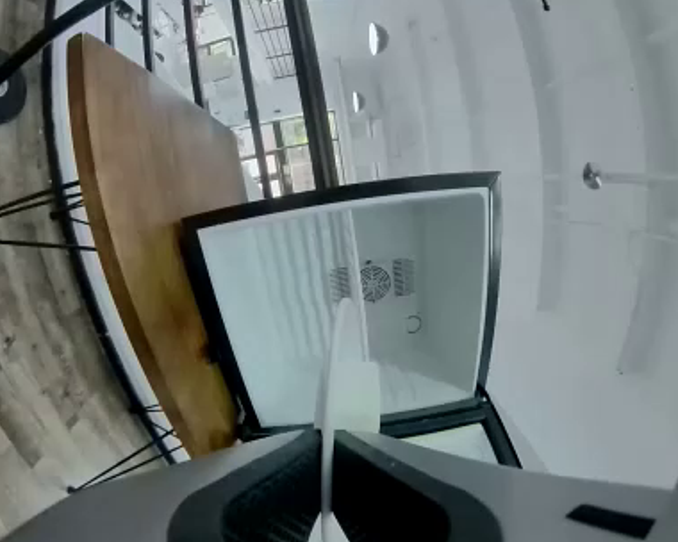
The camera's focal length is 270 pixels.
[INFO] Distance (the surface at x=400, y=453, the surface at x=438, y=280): 56 cm
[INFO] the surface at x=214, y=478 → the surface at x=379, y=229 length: 60 cm
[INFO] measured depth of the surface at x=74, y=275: 98 cm
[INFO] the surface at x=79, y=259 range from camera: 101 cm
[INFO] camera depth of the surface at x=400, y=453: 7 cm
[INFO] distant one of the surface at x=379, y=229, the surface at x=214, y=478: the surface at x=379, y=229
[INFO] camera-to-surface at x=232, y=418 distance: 52 cm
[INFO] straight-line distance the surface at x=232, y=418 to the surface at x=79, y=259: 122 cm
